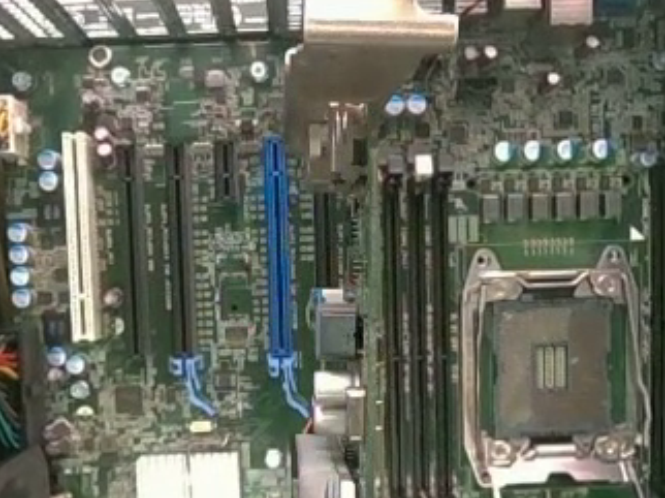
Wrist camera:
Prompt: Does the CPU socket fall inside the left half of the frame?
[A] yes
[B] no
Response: B

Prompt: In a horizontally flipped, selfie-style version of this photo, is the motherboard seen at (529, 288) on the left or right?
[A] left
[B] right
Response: A

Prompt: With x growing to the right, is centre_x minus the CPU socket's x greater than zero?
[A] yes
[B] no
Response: B

